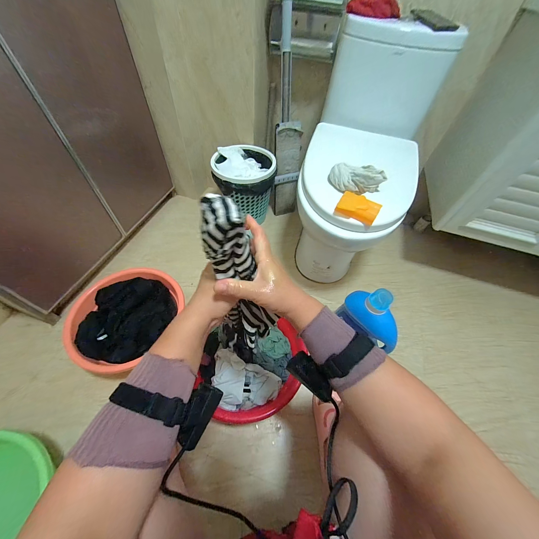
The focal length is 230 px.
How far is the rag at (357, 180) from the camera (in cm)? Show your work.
Edges: (328, 175), (386, 180)
True size ≈ 16.4 cm
Apparent size = √((386 - 328)² + (180 - 175)²) = 58 px
Distance = focal length × true size / apparent size = 230 × 16.4 / 58 = 65.0 cm
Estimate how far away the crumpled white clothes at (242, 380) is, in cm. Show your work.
Edges: (211, 380), (281, 380)
True size ≈ 19.9 cm
Apparent size = 281 - 211 = 70 px
Distance = focal length × true size / apparent size = 230 × 19.9 / 70 = 65.4 cm
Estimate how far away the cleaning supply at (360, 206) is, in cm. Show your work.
Edges: (338, 201), (377, 215)
True size ≈ 10.5 cm
Apparent size = √((377 - 338)² + (215 - 201)²) = 41 px
Distance = focal length × true size / apparent size = 230 × 10.5 / 41 = 58.9 cm
